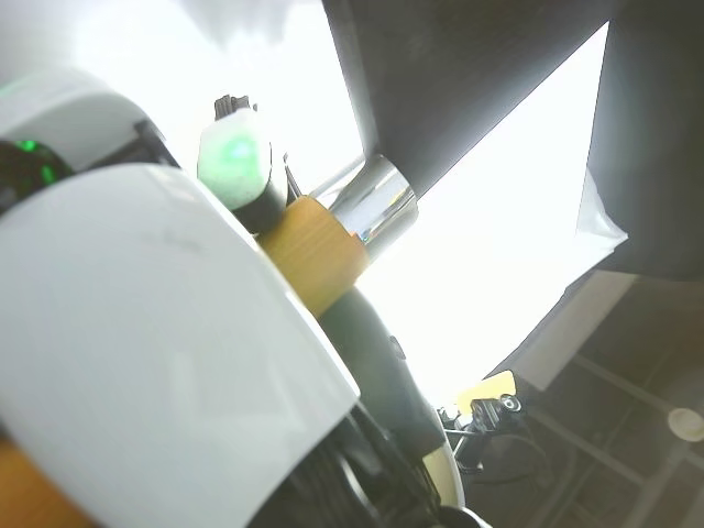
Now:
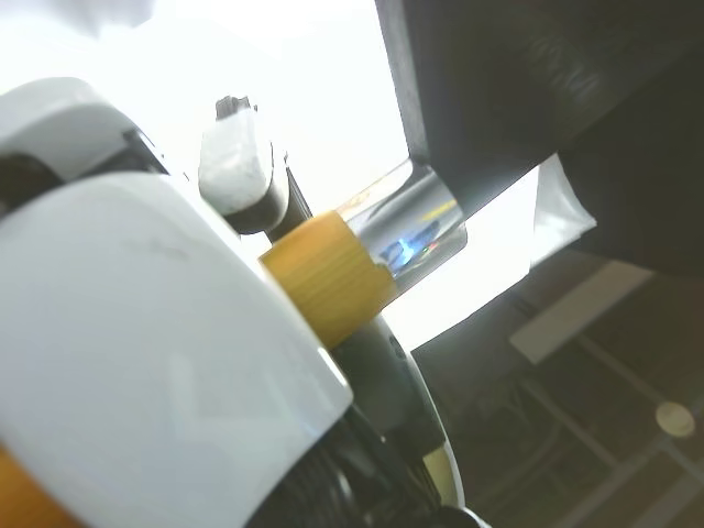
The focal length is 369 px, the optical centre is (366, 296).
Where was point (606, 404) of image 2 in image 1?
[616, 420]
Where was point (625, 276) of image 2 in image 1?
[606, 293]
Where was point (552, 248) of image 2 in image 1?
[589, 266]
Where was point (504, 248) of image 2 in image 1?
[549, 272]
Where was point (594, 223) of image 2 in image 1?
[626, 237]
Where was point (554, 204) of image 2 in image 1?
[591, 223]
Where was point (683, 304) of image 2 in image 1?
[662, 311]
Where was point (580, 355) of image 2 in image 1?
[579, 376]
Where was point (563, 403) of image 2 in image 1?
[575, 426]
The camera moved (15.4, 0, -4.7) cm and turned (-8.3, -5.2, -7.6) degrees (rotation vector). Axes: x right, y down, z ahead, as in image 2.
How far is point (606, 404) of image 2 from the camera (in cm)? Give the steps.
In image 1: (616, 420)
Lens distortion: too large to triangulate
Depth ≈ 206.3 cm
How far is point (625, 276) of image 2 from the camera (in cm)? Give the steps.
In image 1: (606, 293)
Lens distortion: too large to triangulate
Depth ≈ 203.9 cm
